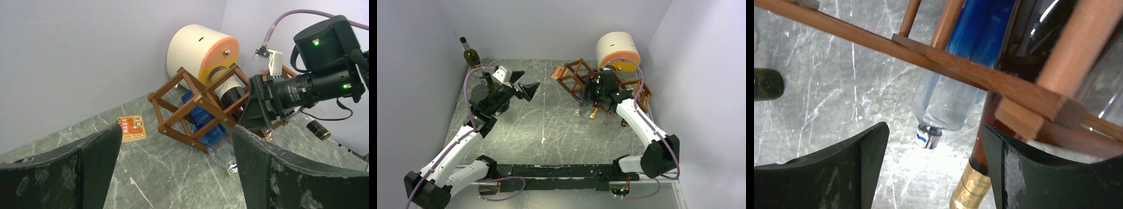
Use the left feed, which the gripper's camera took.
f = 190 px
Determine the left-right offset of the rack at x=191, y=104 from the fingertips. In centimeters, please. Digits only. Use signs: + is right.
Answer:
2.1
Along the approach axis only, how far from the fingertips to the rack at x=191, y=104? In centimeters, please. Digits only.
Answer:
17.9
